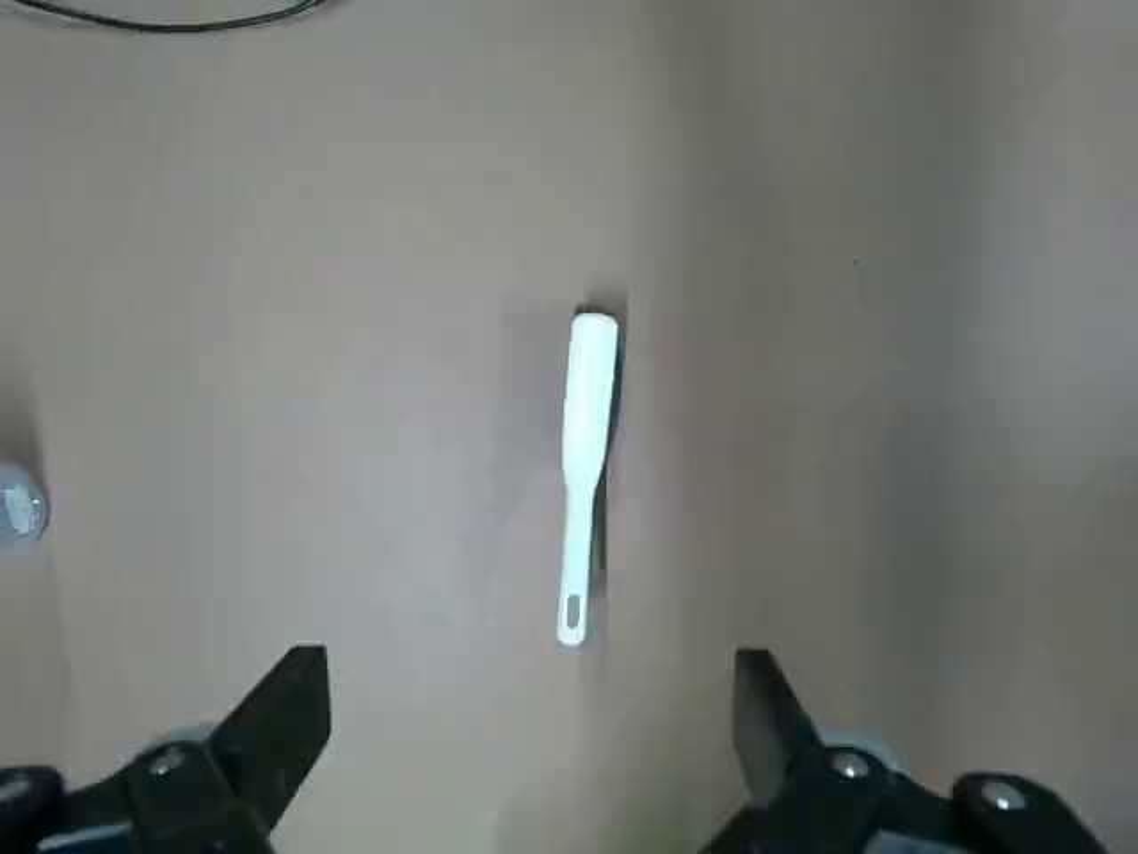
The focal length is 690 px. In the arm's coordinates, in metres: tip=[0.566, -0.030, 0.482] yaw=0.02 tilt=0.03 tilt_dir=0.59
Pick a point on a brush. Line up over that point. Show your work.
Brush: at (587, 461)
Going straight down, the gripper lands at: (558, 434)
Gap right in the image: about 0.025 m
Gap up in the image: about -0.016 m
Image right, in the arm's axes = (cos(yaw), sin(yaw)) = (cos(0.02), sin(0.02)) = (1.000, 0.020)
Image up, in the arm's axes = (-sin(yaw), cos(yaw)) = (-0.020, 1.000)
Move = gap right * image right + gap up * image up = 0.025 * (1.000, 0.020) + (-0.016) * (-0.020, 1.000) = (0.025, -0.015) m
New position = tip + move = (0.566, -0.030) + (0.025, -0.015) = (0.591, -0.045) m
Length of the move = sqrt(0.025^2 + (-0.015)^2) = 0.029 m
Lined up before the move (within 0.02 m)? 0.029 >= 0.02, so no
